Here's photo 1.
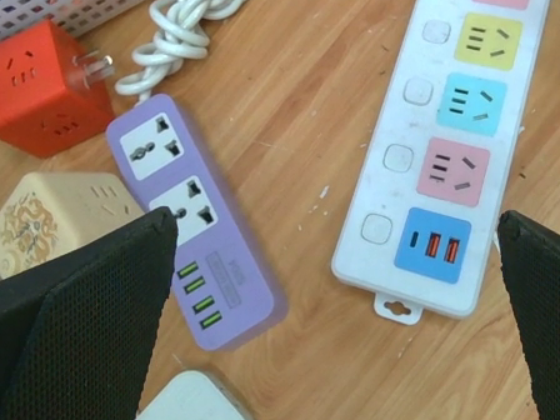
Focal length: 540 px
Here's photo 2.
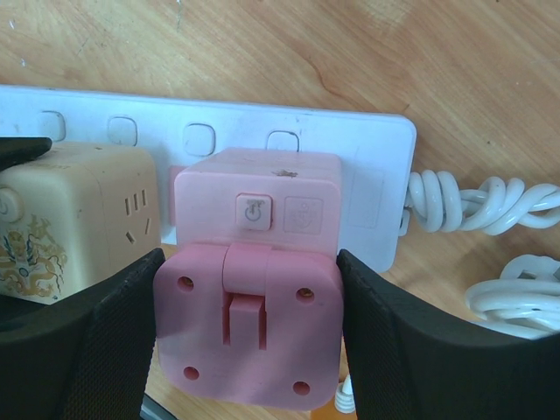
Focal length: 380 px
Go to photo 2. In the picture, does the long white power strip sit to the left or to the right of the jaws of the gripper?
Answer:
Left.
